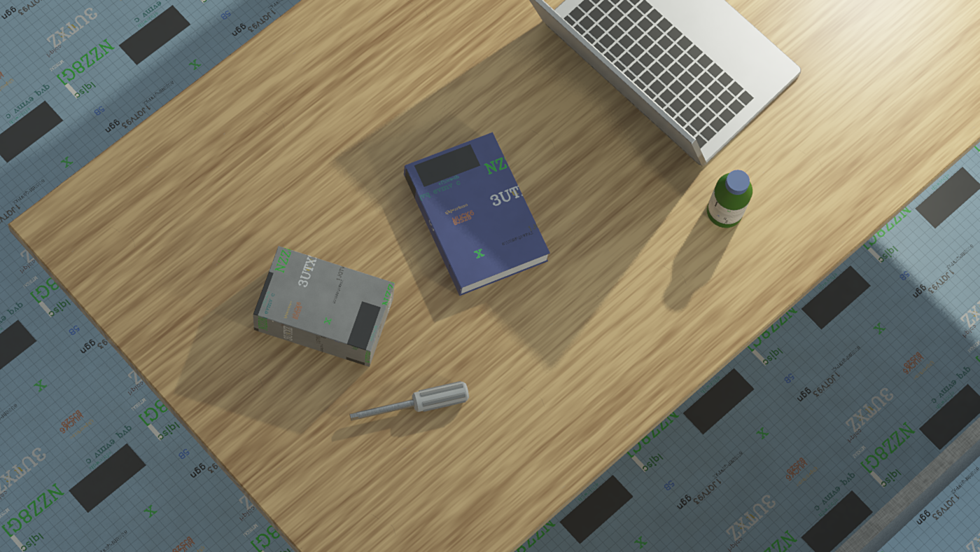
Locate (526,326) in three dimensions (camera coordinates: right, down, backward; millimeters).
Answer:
(47, 66, -3116)

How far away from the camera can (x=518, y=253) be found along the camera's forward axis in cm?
311.8

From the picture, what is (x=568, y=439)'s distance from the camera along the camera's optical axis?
3067 mm

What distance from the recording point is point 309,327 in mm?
3028

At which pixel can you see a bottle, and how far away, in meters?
[729, 199], 3.109 meters

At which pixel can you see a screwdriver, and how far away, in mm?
(423,401), 3044 mm

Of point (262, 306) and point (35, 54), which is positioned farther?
point (35, 54)

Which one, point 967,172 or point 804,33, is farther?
point 967,172

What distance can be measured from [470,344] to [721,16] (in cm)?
59.2

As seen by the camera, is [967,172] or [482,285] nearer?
[482,285]

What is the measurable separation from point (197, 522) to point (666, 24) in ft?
3.454

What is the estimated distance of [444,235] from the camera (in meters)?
3.120

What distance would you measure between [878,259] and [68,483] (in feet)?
4.378

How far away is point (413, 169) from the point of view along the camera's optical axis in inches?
123.96

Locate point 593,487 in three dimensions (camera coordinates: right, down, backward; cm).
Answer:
(16.0, 32.6, -367.9)

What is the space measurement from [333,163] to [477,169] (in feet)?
0.633

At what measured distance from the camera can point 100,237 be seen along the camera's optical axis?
3117 millimetres

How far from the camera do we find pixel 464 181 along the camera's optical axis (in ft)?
10.328

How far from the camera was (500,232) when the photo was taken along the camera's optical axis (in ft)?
10.258
